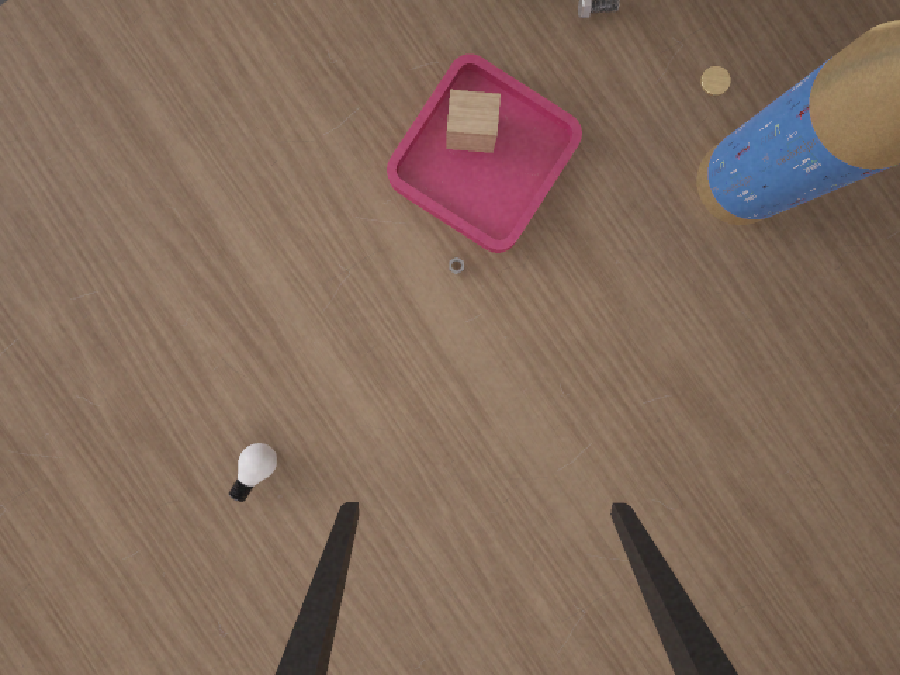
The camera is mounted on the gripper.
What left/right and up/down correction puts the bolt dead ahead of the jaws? 94 millimetres right; 155 millimetres up.
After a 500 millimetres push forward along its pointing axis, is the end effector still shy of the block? No.
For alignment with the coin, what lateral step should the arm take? 177 millimetres right.
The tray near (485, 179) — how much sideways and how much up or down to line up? 20 millimetres right; 48 millimetres up.
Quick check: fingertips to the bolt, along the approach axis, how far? 308 millimetres.
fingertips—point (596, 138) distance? 308 millimetres.
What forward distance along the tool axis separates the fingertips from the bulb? 177 millimetres.
